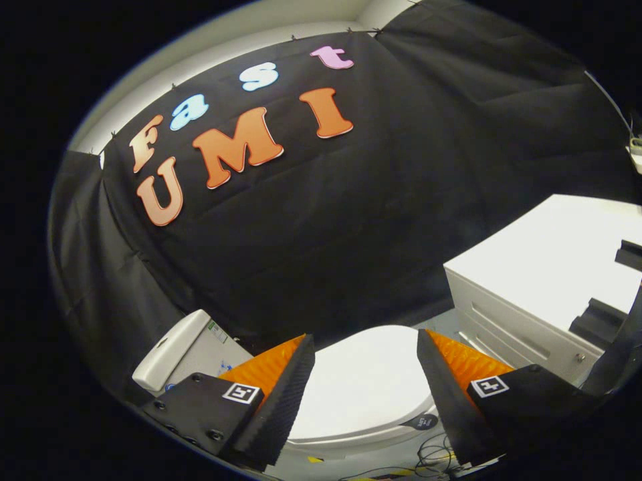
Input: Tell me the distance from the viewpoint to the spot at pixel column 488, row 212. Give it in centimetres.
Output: Its depth is about 86.1 centimetres.
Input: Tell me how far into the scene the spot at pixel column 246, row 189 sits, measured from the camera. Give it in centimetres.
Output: It's 92.5 centimetres away.
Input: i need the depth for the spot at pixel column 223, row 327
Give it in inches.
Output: Maybe 46.0 inches.
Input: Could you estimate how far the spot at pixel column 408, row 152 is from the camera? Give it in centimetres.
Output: Its depth is about 87.8 centimetres.
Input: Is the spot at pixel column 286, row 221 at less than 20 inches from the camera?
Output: nope
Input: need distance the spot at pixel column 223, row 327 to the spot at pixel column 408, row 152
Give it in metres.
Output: About 1.498 metres.
